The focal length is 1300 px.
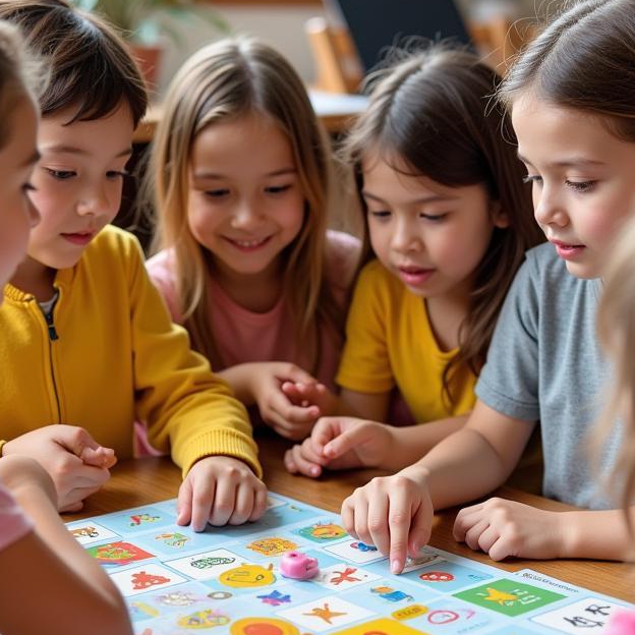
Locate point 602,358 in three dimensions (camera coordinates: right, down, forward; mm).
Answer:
(312, 45, 1425)

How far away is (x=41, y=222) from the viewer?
1.43 m

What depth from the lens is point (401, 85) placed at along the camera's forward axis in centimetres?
169

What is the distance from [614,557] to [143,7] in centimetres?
232

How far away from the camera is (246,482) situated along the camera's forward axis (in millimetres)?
1275

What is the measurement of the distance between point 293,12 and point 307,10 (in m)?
0.06

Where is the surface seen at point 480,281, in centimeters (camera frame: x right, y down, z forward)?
(21, -5, 170)

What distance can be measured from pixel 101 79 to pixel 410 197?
0.42 metres

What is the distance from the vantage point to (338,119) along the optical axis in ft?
8.80

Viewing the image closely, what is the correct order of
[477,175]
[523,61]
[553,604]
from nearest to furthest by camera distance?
[553,604], [523,61], [477,175]

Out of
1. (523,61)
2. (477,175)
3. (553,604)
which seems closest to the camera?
(553,604)

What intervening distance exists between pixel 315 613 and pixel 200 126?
86cm

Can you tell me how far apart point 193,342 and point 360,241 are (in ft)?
0.92

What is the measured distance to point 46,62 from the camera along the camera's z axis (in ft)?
4.60

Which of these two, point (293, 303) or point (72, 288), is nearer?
point (72, 288)

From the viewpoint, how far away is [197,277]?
5.94 feet

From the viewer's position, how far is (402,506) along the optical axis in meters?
1.16

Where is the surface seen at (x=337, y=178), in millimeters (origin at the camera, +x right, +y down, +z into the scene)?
(29, -202, 1890)

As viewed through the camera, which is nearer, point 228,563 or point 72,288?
point 228,563

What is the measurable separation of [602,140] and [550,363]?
0.29 m

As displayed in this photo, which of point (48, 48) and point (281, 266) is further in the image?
point (281, 266)

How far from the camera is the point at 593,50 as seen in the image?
1288 mm

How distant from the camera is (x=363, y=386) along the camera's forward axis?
1.73m
